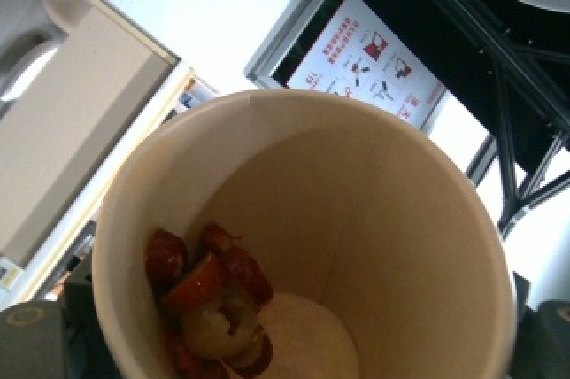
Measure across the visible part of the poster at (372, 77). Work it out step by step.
True span: about 57.5 cm
Opposite edges: (318, 39), (427, 116)
Apparent span = sqrt((427 - 318)^2 + (116 - 39)^2) = 133 px
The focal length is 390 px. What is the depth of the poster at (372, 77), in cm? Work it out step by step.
Distance from the camera = focal length * true span / apparent span = 390 * 57.5 / 133 = 168.6 cm
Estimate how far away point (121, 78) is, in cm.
137.3
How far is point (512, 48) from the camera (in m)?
1.514
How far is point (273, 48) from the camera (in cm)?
148.0
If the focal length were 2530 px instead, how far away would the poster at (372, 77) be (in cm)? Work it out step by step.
Distance from the camera = focal length * true span / apparent span = 2530 * 57.5 / 133 = 1093.8 cm
